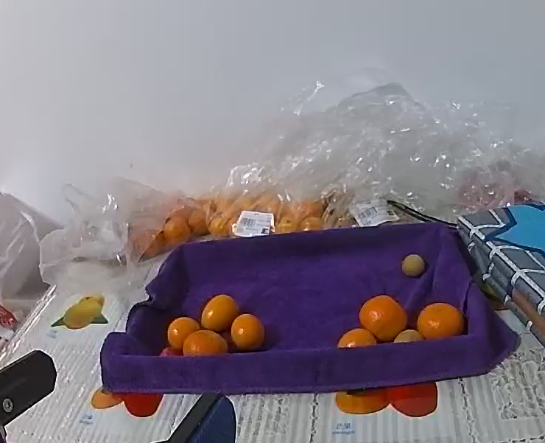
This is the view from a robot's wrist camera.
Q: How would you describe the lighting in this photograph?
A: The scene is evenly lit, with no harsh shadows.
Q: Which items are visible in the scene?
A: Orange fruits, small brown round items, a purple cloth-lined tray, clear plastic bags, a patterned tablecloth and a checked item.
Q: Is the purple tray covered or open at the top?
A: The purple tray is open at the top.
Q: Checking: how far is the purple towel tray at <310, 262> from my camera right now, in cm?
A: Looking through the camera, the purple towel tray at <310, 262> is about 53.5 centimetres away.
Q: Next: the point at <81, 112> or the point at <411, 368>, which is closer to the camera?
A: Of the point at <81, 112> and the point at <411, 368>, the lower depth value goes to the point at <411, 368>.
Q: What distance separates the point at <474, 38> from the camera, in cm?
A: The point at <474, 38> has a depth from the camera of 55.3 centimetres.
